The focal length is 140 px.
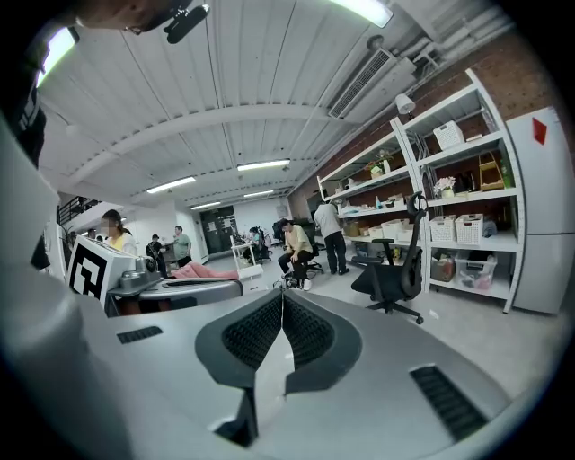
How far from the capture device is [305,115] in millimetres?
1780

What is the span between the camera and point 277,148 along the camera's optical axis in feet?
9.964

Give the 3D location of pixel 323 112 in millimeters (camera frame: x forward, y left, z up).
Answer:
(1856, -655, 1889)

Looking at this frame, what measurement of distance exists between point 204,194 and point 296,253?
4.677 m

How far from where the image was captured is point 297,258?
216.1cm

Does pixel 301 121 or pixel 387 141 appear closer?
pixel 387 141

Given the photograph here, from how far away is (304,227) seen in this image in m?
2.967

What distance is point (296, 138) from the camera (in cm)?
275.1

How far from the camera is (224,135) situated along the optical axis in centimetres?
208.8

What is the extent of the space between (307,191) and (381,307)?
4.616 meters

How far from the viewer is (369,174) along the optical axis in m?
2.262

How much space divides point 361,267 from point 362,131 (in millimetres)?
2647

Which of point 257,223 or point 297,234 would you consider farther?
point 257,223

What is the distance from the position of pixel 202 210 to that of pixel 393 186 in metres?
6.704

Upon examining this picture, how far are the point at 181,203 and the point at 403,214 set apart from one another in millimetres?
6708

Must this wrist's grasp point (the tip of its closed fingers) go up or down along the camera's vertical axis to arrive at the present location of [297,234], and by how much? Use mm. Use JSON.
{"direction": "down", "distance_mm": 128}

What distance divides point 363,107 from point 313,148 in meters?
1.948

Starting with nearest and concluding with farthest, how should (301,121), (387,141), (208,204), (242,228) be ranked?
(387,141) < (301,121) < (208,204) < (242,228)

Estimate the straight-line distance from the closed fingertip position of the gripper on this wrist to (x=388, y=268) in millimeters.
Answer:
1555

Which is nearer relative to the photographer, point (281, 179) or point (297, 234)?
point (297, 234)

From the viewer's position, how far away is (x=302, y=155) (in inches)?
145.64

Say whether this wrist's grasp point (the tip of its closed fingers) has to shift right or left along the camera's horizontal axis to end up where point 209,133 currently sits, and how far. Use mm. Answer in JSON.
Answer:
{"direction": "left", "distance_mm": 1299}

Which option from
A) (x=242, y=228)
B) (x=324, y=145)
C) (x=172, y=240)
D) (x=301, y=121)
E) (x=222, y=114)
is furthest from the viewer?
(x=242, y=228)

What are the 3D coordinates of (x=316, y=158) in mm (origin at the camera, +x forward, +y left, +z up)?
(4015, -1009, 2114)

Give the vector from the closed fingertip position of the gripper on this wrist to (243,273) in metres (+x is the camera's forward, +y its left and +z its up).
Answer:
(2.091, 0.697, -0.784)

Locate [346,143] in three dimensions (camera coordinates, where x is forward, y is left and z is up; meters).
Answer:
(2.603, -1.363, 1.814)

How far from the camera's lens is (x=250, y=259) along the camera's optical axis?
4.347 meters
